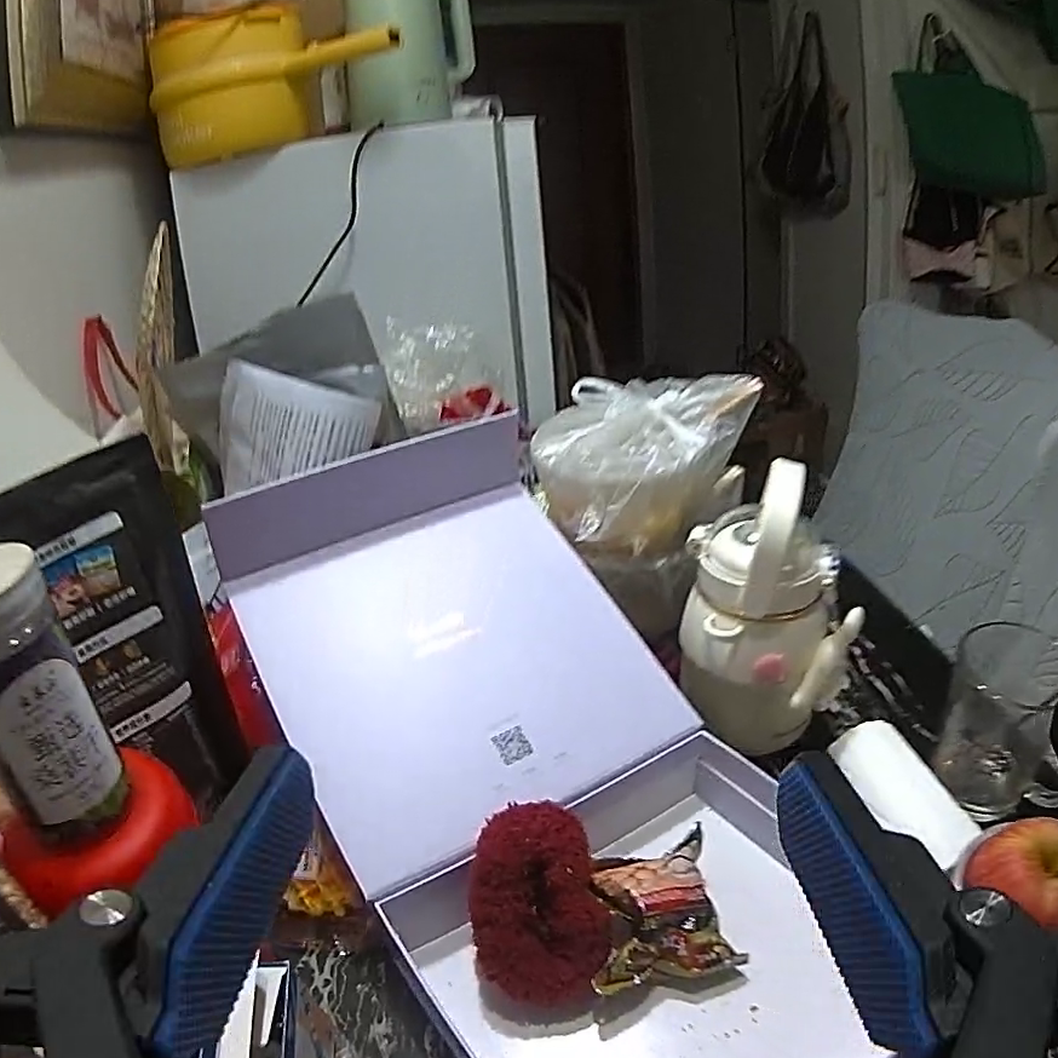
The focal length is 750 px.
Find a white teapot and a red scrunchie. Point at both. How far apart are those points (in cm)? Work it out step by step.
White teapot: at (759, 642), depth ≈ 42.7 cm
Red scrunchie: at (538, 914), depth ≈ 32.5 cm
Difference across the image ≈ 17.8 cm
Depth difference = 42.7 - 32.5 = 10.2 cm
Distance = √(difference across the image² + depth difference²) = √(17.8² + 10.2²) = 20.5 cm
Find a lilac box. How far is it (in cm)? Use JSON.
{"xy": [443, 657], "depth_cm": 43.2}
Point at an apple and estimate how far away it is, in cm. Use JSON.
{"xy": [1048, 866], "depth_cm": 28.0}
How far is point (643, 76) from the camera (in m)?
3.179
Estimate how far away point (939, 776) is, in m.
0.413
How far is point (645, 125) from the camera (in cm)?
329.4
